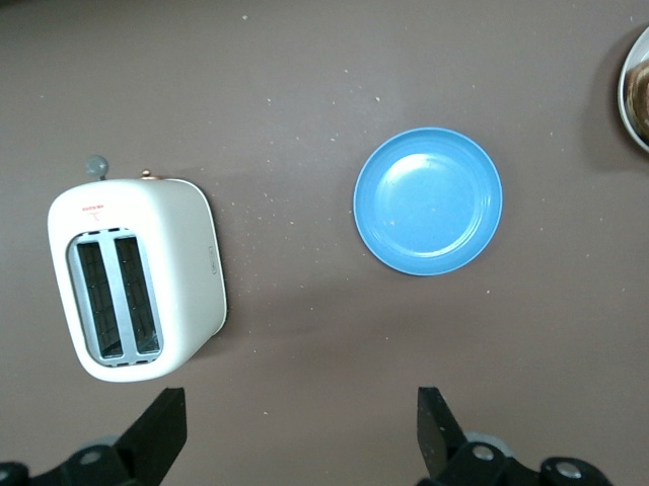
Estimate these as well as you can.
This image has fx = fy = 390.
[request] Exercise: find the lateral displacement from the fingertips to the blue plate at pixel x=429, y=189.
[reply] 0.150 metres to the right.
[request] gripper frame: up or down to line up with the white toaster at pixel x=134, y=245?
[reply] Up.
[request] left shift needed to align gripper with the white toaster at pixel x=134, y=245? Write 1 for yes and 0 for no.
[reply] 1
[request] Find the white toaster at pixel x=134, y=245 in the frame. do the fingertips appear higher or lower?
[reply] Lower.
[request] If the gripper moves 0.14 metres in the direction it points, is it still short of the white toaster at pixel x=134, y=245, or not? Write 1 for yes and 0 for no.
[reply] 1
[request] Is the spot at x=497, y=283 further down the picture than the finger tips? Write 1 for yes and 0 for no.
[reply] 0.
